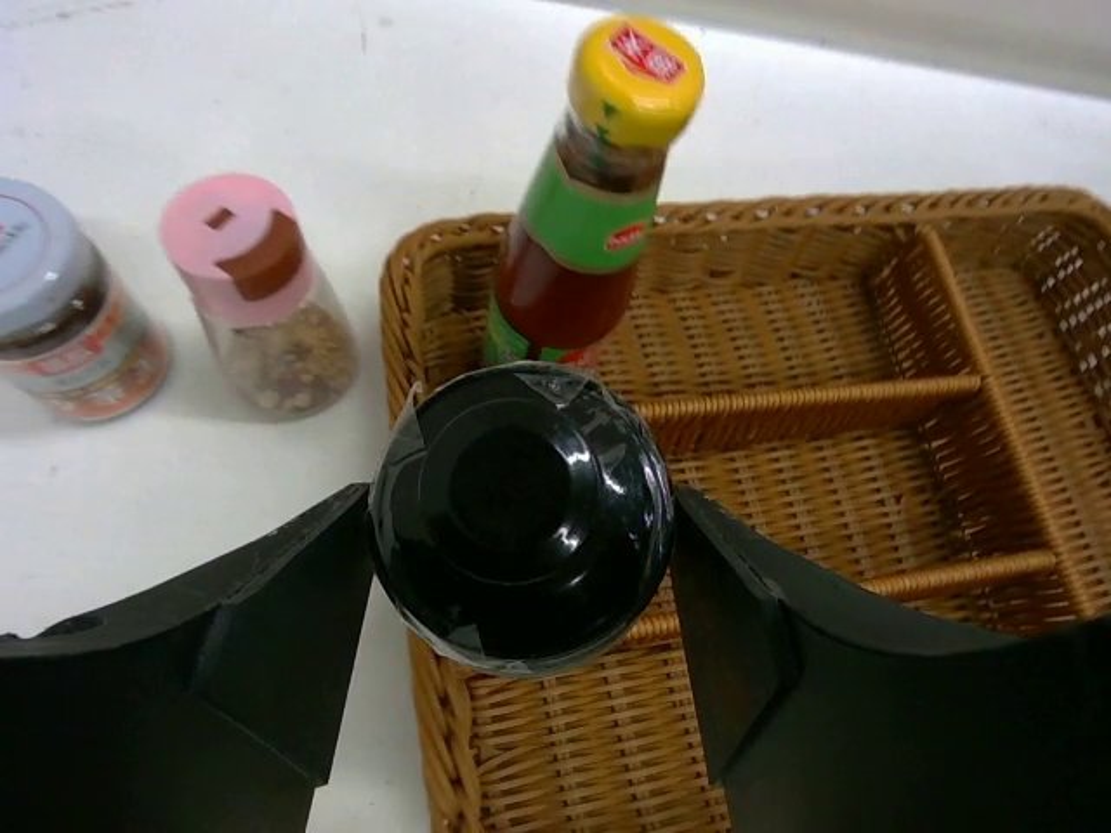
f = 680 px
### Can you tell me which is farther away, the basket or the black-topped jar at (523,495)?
basket

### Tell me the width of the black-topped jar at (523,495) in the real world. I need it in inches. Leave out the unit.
2.1

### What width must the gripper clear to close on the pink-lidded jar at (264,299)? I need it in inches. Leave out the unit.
1.9

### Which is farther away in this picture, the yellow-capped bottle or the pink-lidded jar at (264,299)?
pink-lidded jar

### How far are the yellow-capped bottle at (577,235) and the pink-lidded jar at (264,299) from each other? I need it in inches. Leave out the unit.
4.7

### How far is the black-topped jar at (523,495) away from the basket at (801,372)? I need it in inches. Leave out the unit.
11.2

